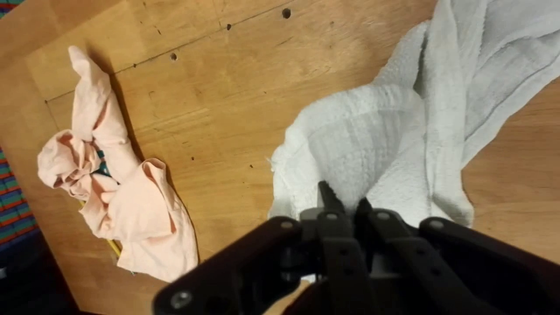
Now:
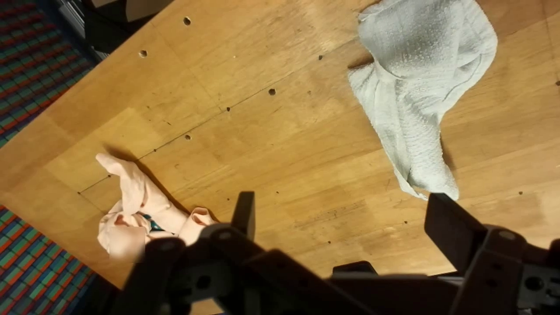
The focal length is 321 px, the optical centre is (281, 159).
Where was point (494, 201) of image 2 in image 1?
hidden
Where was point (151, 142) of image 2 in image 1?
[134, 53]
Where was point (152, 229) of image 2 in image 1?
[99, 170]
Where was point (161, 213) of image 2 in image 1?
[112, 147]
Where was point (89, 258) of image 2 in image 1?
[29, 190]
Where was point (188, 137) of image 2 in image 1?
[174, 56]
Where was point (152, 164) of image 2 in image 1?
[127, 84]
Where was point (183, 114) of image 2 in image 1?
[178, 22]
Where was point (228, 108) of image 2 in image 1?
[229, 26]
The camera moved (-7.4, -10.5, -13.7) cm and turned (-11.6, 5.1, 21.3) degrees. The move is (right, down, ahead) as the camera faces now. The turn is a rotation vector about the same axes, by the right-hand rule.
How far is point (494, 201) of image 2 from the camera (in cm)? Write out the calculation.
Match in image 1: hidden, so can't triangulate
Depth ≈ 46.5 cm
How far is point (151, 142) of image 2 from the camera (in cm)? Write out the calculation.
Match in image 1: (134, 53)
Lens distortion: small
Corrected for the turn = (134, 53) rotated by (11.6, -5.1, -21.3) degrees = (40, 46)
Parallax in x = 40 - 151 = -111 px
Pixels from centre = 40 - 281 = -241 px
Depth = (focal length * move right - pixels from centre * move ahead) / parallax = (321 * (-7.4) - (-241) * (-13.7)) / (-111) = (-2375.4 - 3301.7) / (-111) = -5677.1 / (-111) = 51.1 cm
